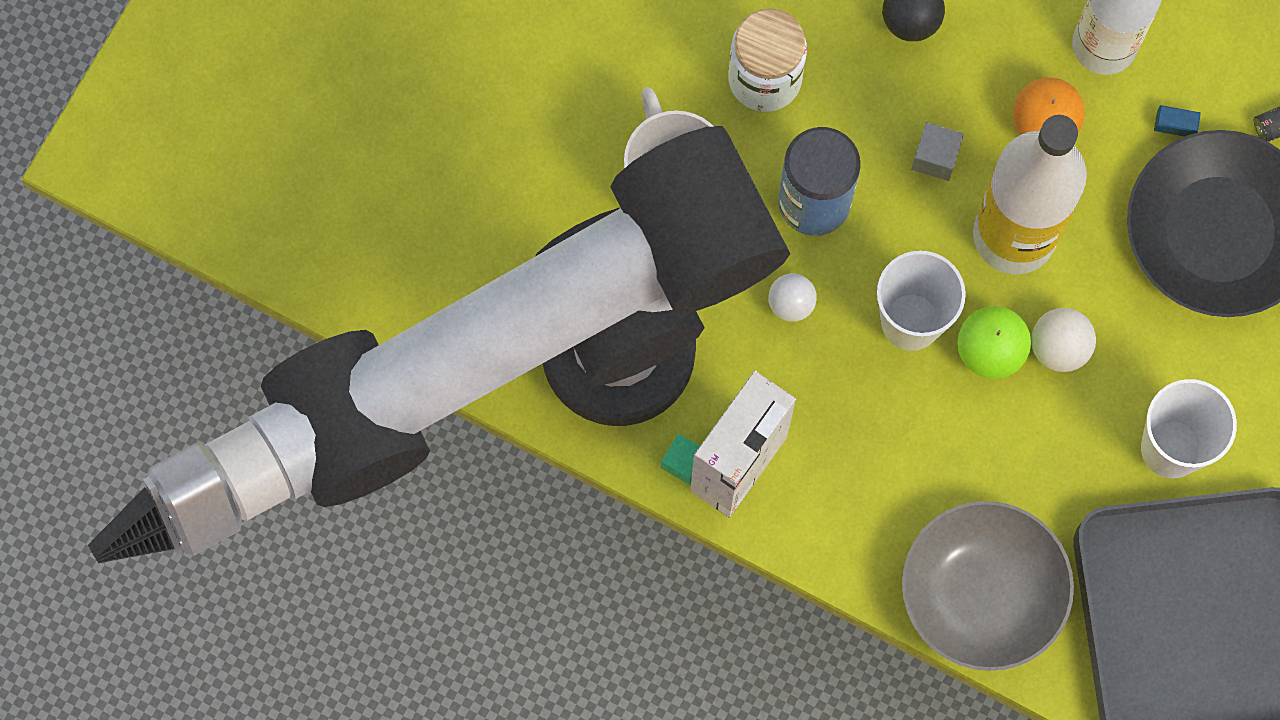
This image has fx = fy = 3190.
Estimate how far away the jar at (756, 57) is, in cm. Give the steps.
Actual size ≈ 6.5 cm
Endpoints: (730, 53), (803, 66)
Size in the image = √((803 - 730)² + (66 - 53)²) = 74 px
Depth = focal length × actual size / size in the image = 3190 × 6.5 / 74 = 280.2 cm
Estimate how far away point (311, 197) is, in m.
2.878
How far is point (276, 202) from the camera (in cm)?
287.6
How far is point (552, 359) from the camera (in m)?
2.808
